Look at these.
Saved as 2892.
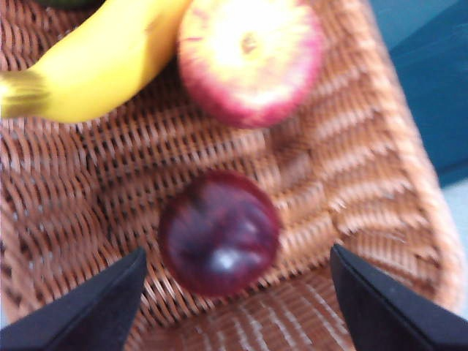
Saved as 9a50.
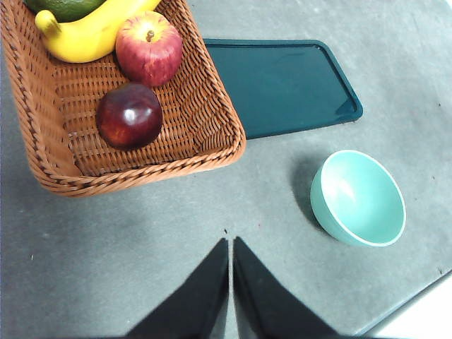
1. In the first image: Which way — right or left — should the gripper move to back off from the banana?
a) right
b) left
a
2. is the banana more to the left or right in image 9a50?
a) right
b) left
b
